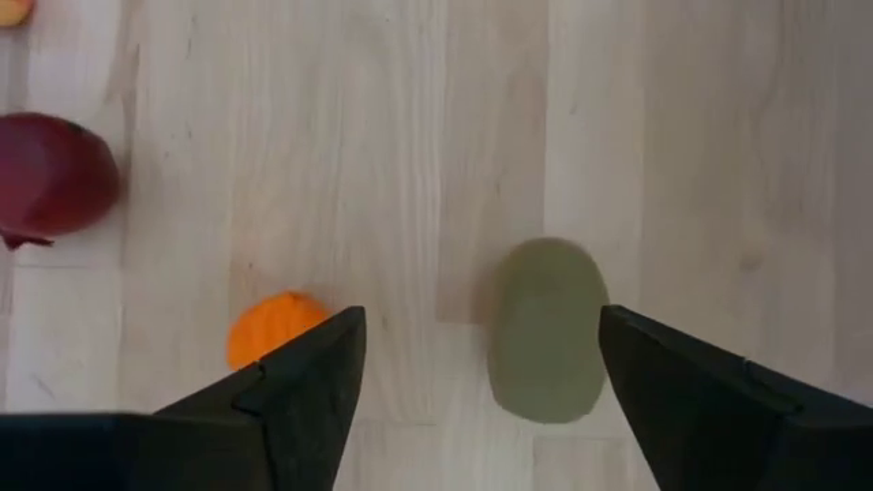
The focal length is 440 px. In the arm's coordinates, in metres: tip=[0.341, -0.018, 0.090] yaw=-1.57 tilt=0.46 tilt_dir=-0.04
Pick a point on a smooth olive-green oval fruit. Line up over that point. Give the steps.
Smooth olive-green oval fruit: pixel (547, 373)
Going straight down, the gripper lands at: (457, 308)
Gap right in the picture ≈ 0.030 m
Gap up in the picture ≈ -0.021 m
Picture right, in the arm's axes = (cos(yaw), sin(yaw)) = (cos(-1.57), sin(-1.57)) = (0.001, -1.000)
Picture up, in the arm's axes = (-sin(yaw), cos(yaw)) = (1.000, 0.001)
Move = gap right · picture right + gap up · picture up = 0.030 · (0.001, -1.000) + (-0.021) · (1.000, 0.001) = (-0.021, -0.030) m
Target = tip + move = (0.341, -0.018) + (-0.021, -0.030) = (0.320, -0.048) m
Distance to move = √((-0.021)² + (-0.030)²) = 0.037 m
Lined up to begin with (within 0.02 m)? 0.037 ≥ 0.02, so no
